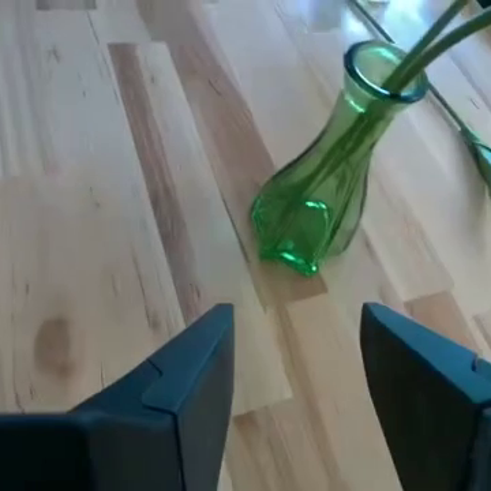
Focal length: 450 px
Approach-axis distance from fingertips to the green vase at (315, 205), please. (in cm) It's 13.0 cm.
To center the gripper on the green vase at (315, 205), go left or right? Confirmed: right.
